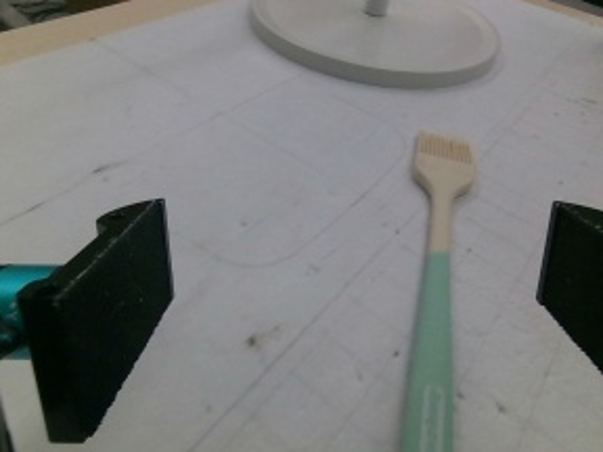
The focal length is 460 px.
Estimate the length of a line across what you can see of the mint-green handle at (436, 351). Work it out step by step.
Physical size ≈ 1.4 cm
Opposite edges: (413, 351), (451, 351)
Size in the image = 451 − 413 = 38 px
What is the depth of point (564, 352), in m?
0.176
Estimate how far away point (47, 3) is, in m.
1.941
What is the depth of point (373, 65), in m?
0.315
